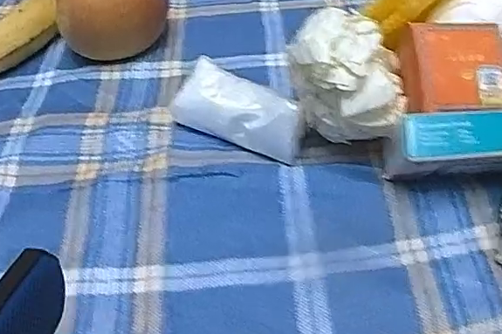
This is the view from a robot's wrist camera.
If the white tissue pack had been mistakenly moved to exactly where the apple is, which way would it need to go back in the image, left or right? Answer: right
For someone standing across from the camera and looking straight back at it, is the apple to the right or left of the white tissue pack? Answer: right
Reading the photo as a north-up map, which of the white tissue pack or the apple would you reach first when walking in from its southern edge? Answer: the white tissue pack
